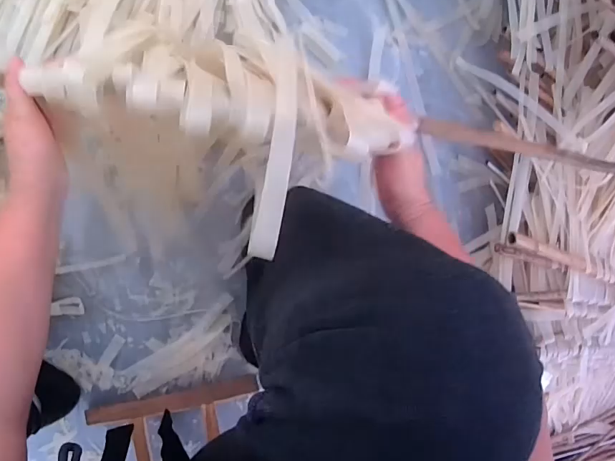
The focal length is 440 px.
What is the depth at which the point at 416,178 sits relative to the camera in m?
0.402

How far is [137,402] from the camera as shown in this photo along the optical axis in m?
0.590

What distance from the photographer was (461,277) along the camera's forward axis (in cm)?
22.3

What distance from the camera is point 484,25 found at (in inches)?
27.91

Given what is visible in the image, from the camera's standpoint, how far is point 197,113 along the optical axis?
0.299 meters

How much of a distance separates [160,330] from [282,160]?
15.34 inches

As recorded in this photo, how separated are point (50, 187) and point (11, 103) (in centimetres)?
8.3

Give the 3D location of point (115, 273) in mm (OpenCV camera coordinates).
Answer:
(-266, 62, 570)

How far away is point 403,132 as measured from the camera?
338 mm

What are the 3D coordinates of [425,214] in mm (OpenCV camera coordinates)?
(113, -15, 406)

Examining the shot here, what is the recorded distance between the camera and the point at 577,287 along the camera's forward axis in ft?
2.158

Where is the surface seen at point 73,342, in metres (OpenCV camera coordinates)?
(-0.332, 0.168, 0.560)

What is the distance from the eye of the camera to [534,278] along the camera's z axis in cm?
67.9

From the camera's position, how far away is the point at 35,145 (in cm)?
30.5

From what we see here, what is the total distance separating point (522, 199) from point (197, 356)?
0.564 meters
